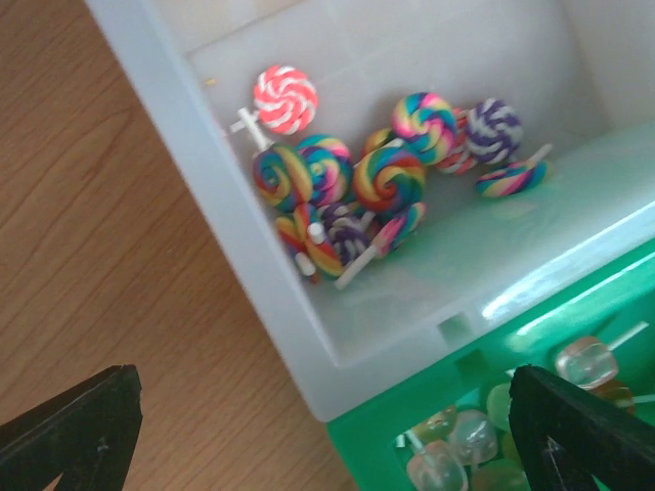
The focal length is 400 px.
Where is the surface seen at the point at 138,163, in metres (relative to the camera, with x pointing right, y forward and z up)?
(-0.069, 0.149, 0.032)

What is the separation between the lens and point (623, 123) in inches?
6.60

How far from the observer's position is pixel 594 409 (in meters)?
0.068

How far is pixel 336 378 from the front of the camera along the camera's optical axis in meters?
0.085

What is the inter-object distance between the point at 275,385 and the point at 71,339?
8.1 centimetres

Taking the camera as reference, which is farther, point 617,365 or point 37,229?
point 617,365

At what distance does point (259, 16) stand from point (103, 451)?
145 mm

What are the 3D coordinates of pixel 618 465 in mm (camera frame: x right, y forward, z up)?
(46, 61, -34)

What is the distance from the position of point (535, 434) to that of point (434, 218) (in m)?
0.091

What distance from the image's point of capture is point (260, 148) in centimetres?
15.0

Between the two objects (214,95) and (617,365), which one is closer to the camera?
(214,95)

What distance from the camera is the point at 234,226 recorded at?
7.9cm

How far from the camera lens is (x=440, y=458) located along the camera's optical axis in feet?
0.535

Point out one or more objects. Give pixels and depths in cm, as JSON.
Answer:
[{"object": "green bin", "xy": [409, 409], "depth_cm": 9.1}, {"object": "white bin", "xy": [256, 256], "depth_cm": 8.0}]

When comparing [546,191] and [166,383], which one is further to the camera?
[166,383]

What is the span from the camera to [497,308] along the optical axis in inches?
3.44

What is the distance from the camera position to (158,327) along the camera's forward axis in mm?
156

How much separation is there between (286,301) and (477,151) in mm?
108
